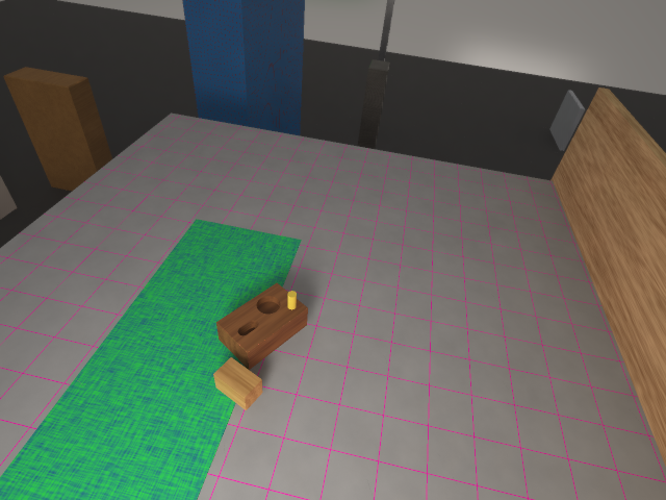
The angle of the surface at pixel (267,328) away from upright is 89°.
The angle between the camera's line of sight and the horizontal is 42°.
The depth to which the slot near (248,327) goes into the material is 0.016 m.
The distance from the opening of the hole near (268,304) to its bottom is 0.012 m.
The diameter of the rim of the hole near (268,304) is 0.033 m.
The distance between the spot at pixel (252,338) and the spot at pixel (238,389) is 0.068 m.
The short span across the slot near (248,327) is 0.015 m.
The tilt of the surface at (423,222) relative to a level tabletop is 0°.
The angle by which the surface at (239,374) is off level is 0°.
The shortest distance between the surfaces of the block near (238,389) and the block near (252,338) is 0.013 m.
